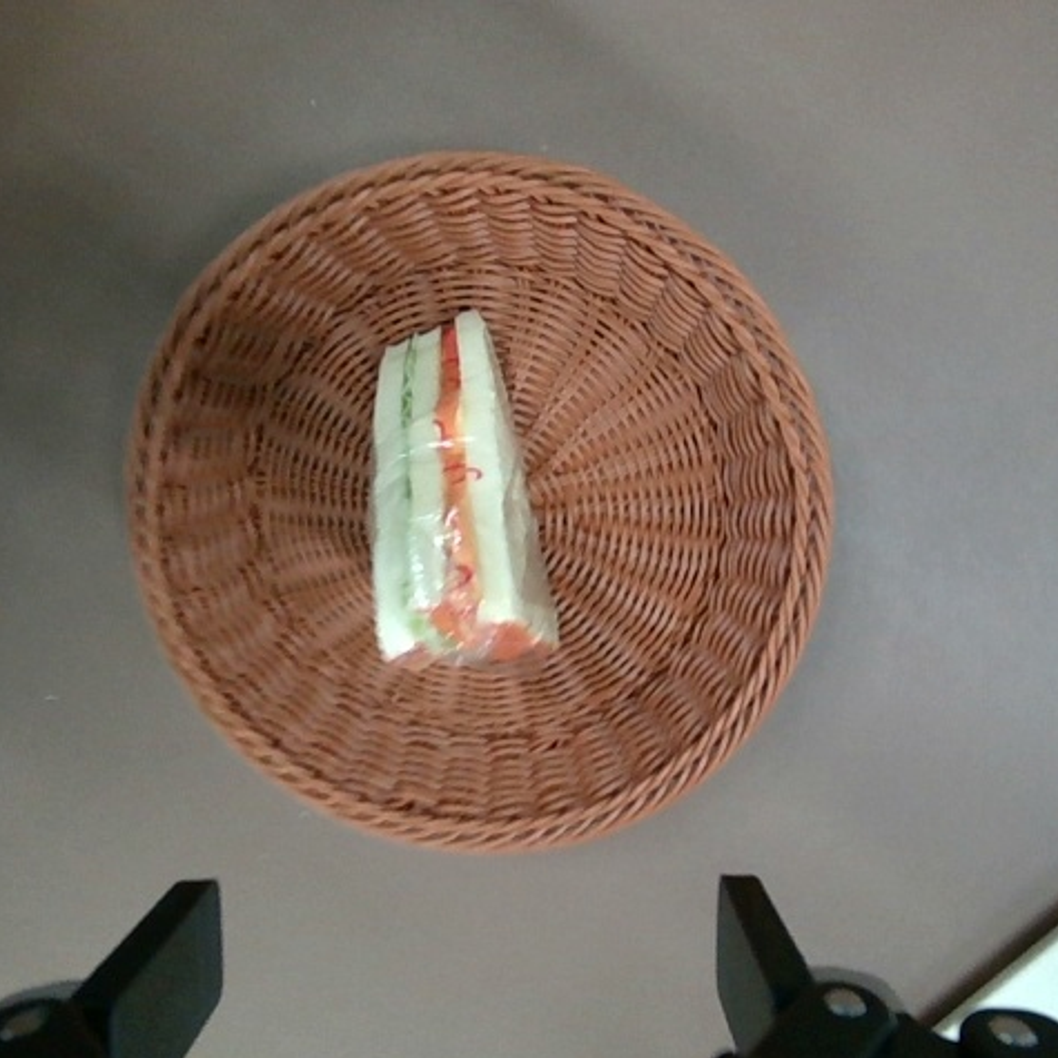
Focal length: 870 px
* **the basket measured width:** 0.290 meters
